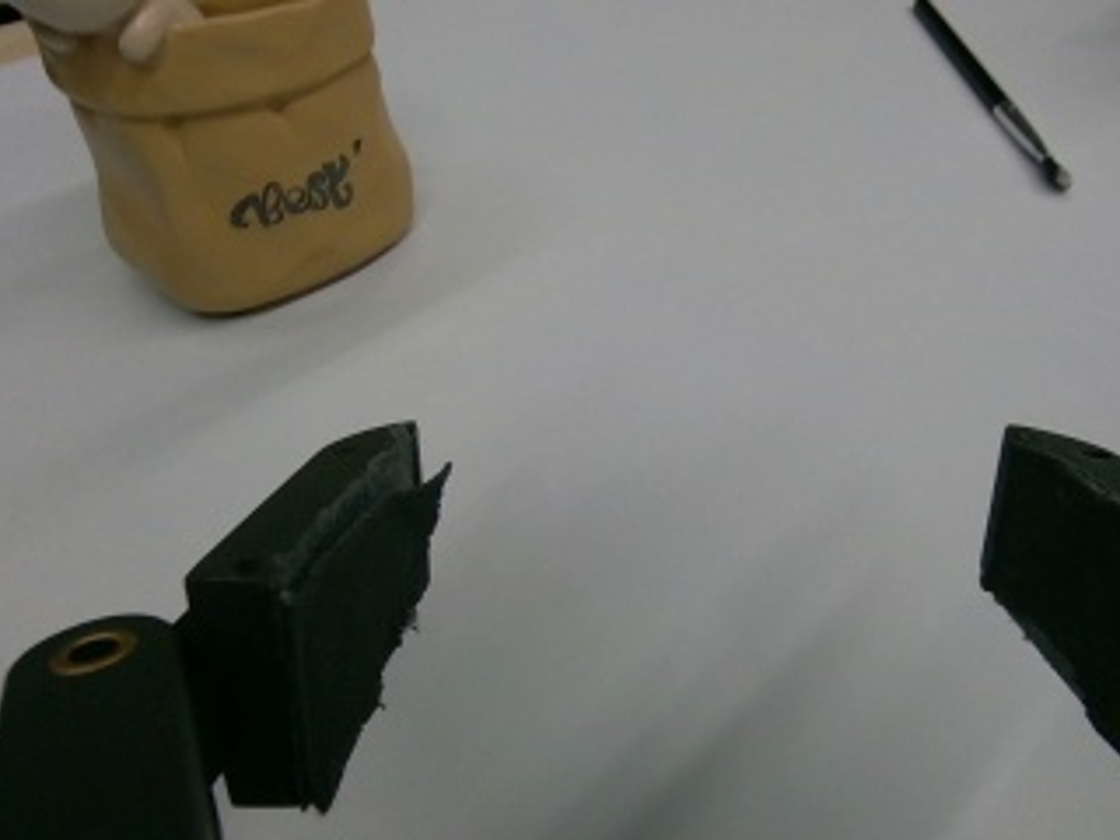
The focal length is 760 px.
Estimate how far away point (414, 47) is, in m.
0.33
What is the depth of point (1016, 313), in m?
0.23
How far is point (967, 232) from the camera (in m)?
0.26
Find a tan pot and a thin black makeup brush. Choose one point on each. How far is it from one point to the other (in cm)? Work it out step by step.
Tan pot: at (250, 166), depth ≈ 18.8 cm
Thin black makeup brush: at (992, 92), depth ≈ 30.9 cm
Difference across the image ≈ 25.1 cm
Depth difference = 30.9 - 18.8 = 12.1 cm
Distance = √(difference across the image² + depth difference²) = √(25.1² + 12.1²) = 27.9 cm
